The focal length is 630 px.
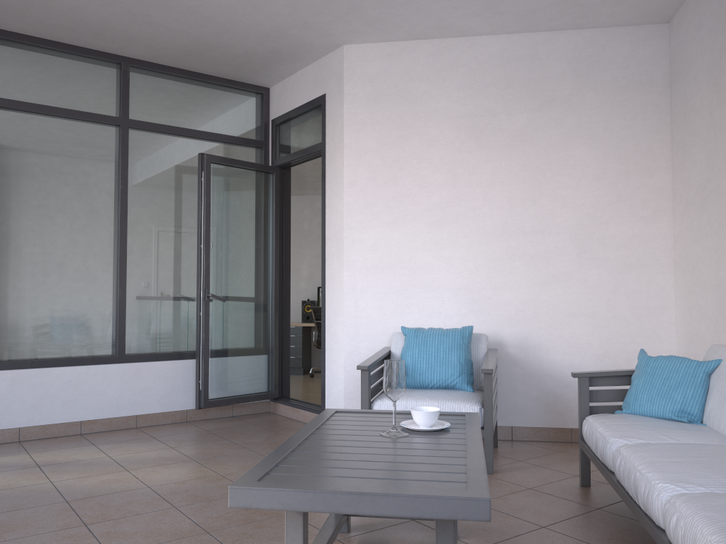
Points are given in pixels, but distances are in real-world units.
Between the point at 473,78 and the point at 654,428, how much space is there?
279 centimetres

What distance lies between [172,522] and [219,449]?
1.37m

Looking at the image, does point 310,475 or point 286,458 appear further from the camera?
point 286,458

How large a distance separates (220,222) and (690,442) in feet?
12.1

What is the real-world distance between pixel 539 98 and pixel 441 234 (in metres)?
1.19

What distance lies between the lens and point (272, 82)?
5531 mm

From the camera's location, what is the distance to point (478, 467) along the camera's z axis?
193 centimetres

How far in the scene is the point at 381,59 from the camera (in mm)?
4667

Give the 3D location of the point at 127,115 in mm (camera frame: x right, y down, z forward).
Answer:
(-1844, -1226, 4932)

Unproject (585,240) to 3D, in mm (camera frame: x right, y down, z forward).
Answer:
(1549, -220, 4381)

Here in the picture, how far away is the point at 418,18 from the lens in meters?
4.27

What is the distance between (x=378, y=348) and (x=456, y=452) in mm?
2457

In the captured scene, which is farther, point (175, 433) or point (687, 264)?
point (175, 433)

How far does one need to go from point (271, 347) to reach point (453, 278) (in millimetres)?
1804

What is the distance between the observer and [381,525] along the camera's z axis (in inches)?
108

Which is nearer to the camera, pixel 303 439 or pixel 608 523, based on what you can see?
pixel 303 439

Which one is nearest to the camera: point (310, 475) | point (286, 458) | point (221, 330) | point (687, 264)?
point (310, 475)

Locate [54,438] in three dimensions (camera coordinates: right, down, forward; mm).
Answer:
(-2198, 1188, 4475)

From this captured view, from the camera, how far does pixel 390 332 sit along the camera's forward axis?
457cm

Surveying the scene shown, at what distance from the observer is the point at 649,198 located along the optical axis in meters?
4.32

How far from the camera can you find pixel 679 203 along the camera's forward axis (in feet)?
13.7

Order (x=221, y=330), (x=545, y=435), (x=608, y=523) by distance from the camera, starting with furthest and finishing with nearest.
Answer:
(x=221, y=330) > (x=545, y=435) > (x=608, y=523)

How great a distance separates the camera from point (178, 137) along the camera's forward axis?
5187mm
